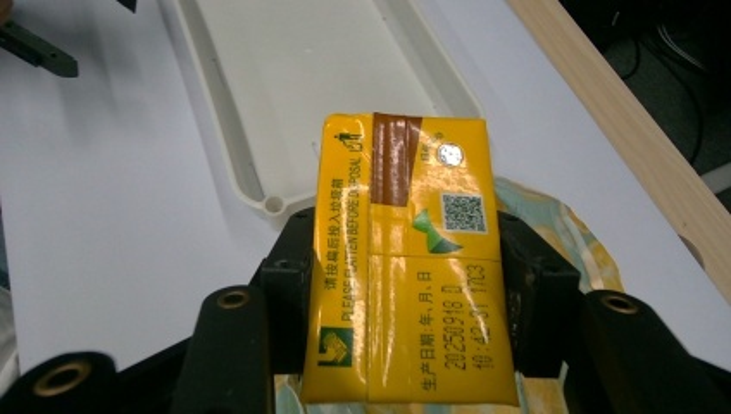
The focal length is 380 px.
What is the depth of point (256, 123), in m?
0.322
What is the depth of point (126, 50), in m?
0.342
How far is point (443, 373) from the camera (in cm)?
6.5
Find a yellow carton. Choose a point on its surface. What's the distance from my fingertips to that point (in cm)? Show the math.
Where the fingertips would meet: pixel (394, 228), depth ~ 11.2 cm
Yellow carton: pixel (409, 345), depth ~ 6.6 cm
Ahead = object depth - fingertip depth = 6.6 - 11.2 = -4.6 cm
Right of the fingertips ~ -0.1 cm
Down from the fingertips ~ 1.8 cm
Distance = sqrt(ahead**2 + right**2 + down**2) = sqrt((-4.6)**2 + (-0.1)**2 + 1.8**2) = 4.9 cm
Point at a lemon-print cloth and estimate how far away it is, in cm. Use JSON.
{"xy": [547, 214], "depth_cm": 25.6}
